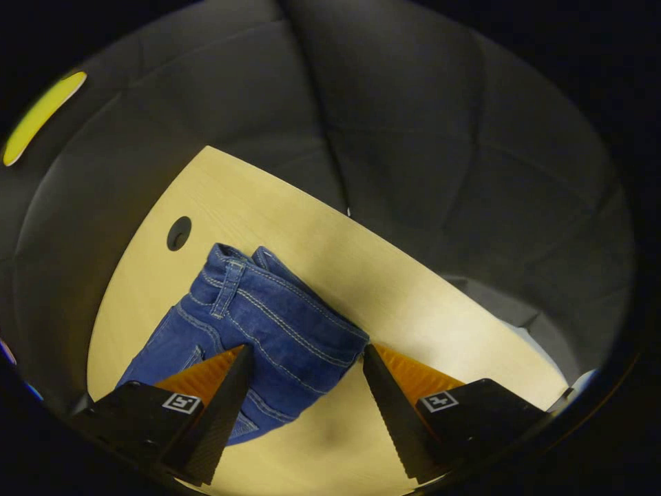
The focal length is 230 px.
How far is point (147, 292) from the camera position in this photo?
22.6cm

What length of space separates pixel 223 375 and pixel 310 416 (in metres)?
0.09

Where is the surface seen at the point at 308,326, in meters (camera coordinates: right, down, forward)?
(-0.015, 0.062, 0.144)

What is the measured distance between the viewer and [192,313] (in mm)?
164

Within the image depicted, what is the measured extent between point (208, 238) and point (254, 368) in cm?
16.6

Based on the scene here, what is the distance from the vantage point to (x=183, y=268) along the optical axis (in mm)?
216

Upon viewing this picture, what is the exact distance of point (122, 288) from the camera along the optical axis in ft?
0.85

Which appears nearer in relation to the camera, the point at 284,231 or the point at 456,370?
the point at 456,370

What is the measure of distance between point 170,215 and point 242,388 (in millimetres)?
302

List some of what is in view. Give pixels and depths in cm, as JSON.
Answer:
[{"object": "waist", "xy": [276, 311], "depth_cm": 14.9}]

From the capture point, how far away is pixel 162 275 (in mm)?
226

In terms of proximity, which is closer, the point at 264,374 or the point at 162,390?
the point at 162,390

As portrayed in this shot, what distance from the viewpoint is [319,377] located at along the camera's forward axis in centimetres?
12.9

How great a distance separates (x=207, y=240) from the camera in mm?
220

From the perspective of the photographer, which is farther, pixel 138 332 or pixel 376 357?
pixel 138 332

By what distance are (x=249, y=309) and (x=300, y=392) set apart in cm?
8.1

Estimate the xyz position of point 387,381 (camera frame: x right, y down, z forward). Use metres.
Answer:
(0.030, 0.072, 0.085)

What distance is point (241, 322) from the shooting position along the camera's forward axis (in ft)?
0.49
